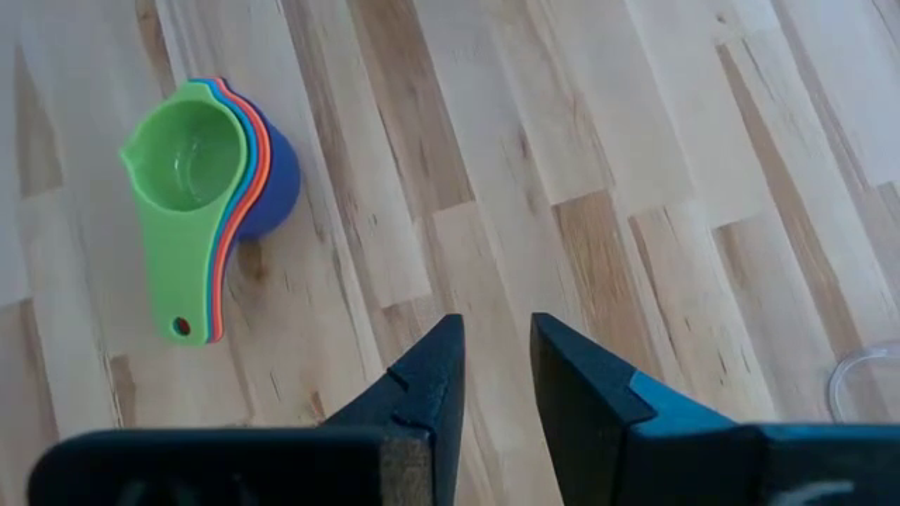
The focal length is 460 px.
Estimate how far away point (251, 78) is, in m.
0.314
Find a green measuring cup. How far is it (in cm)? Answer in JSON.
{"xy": [186, 148], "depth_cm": 26.1}
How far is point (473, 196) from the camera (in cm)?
29.6
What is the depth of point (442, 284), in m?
0.292
